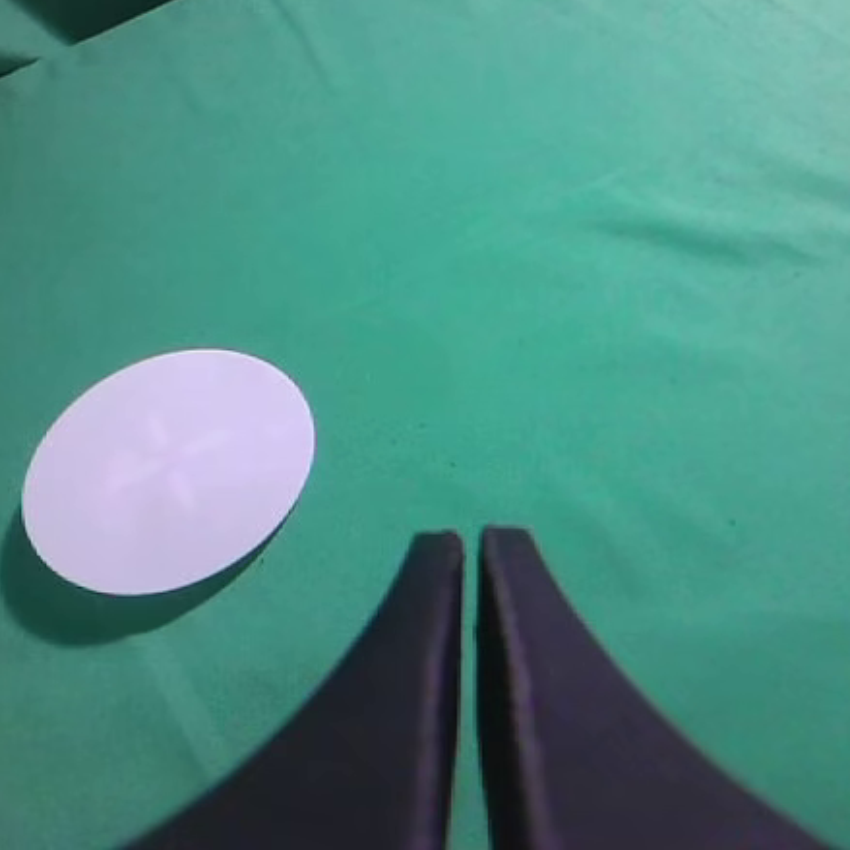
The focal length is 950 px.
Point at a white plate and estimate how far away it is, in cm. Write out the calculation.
Location: (171, 471)
Opposite edges: (30, 541), (307, 402)
Apparent span = √((307 - 30)² + (541 - 402)²) = 310 px
Actual span ≈ 11.8 cm
Distance = focal length × actual span / apparent span = 950 × 11.8 / 310 = 36.2 cm
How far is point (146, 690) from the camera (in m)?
0.335
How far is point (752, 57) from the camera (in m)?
0.476
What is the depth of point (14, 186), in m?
0.571
